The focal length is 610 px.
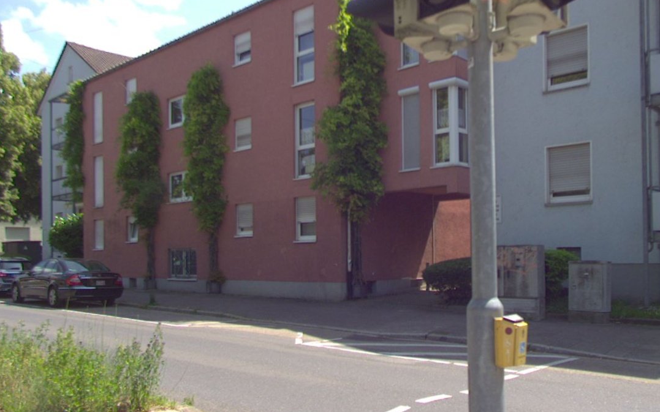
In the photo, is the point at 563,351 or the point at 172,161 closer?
the point at 563,351

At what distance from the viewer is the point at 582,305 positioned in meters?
11.6

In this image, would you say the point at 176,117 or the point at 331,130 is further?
the point at 176,117

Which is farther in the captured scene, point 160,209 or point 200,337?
point 160,209

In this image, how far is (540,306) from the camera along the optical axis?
12213mm

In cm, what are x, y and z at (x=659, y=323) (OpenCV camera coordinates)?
(613, 211, 1082)

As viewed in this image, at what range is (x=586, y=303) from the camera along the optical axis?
11544 millimetres

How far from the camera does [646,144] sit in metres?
12.1

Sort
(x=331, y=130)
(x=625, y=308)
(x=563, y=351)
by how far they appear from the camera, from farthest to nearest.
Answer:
(x=331, y=130), (x=625, y=308), (x=563, y=351)

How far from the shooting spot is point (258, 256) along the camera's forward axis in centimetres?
1963

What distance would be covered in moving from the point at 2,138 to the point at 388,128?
109 feet

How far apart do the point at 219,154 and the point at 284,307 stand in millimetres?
6428

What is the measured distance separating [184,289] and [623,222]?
15382 mm

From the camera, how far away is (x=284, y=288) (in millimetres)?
18697

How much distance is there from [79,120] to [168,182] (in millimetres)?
7792

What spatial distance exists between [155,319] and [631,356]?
1102 centimetres

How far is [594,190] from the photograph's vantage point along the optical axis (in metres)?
14.1

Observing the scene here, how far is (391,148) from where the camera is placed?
1710 cm

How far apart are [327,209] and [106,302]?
7.57m

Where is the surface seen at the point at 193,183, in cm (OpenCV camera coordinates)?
(-458, -69, 2117)

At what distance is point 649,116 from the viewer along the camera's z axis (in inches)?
525

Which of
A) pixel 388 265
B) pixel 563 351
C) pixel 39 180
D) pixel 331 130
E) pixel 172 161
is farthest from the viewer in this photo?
pixel 39 180

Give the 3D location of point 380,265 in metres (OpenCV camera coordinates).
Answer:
(1.53, 1.73, 18.15)
